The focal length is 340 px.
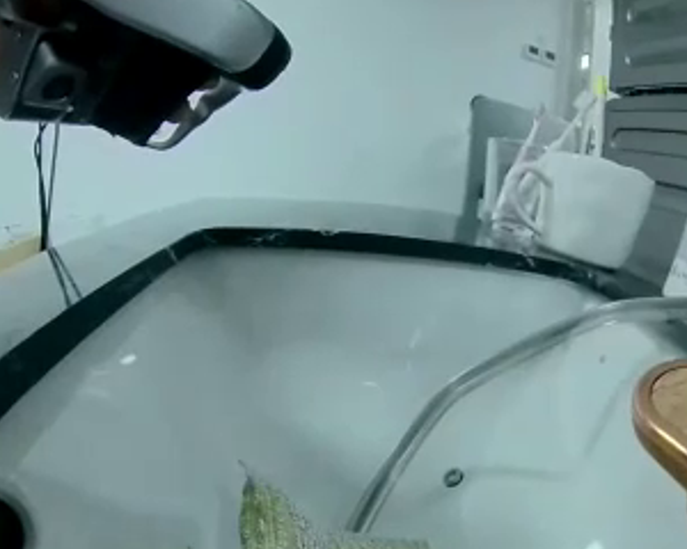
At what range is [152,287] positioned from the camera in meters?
0.17

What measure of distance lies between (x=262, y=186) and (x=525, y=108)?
1.52m

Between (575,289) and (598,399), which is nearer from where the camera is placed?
(598,399)

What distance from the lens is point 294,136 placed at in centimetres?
197.0

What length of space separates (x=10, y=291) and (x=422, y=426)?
233 millimetres

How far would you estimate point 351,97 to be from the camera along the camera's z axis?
194.0cm

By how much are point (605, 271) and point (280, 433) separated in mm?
304

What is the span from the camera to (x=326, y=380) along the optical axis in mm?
221

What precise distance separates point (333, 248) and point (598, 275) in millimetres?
213

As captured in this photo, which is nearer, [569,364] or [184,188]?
[569,364]

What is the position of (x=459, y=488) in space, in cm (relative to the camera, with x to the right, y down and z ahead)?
(7.8, 13.1, 18.8)

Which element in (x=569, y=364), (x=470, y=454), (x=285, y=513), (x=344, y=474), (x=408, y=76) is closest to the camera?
(x=285, y=513)

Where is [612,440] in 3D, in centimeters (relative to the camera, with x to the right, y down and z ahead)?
(18.8, 9.7, 18.8)

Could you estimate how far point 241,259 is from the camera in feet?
0.81

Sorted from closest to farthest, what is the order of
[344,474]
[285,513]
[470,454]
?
1. [285,513]
2. [344,474]
3. [470,454]

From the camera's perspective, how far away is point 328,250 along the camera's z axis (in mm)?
256

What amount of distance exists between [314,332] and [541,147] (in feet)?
1.19

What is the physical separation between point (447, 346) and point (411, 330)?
0.098ft

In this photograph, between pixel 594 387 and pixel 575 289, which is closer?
pixel 594 387

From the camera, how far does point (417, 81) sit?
76.14 inches

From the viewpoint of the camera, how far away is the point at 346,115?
195.9cm

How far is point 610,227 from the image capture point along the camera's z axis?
27.4 cm

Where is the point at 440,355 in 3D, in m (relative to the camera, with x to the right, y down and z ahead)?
(0.072, 0.056, 0.245)
